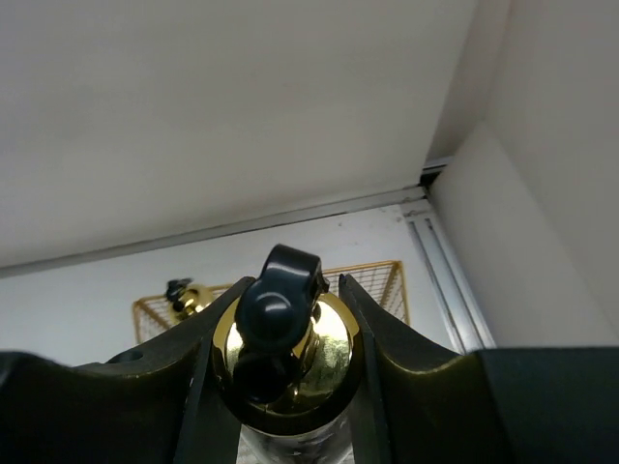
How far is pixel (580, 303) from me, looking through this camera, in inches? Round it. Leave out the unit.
18
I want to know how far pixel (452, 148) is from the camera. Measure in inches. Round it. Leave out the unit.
26
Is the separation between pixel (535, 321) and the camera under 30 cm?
No
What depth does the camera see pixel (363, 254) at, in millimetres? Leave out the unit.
635
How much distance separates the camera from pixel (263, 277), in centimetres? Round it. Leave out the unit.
9
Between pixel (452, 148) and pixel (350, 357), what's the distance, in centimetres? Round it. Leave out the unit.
64
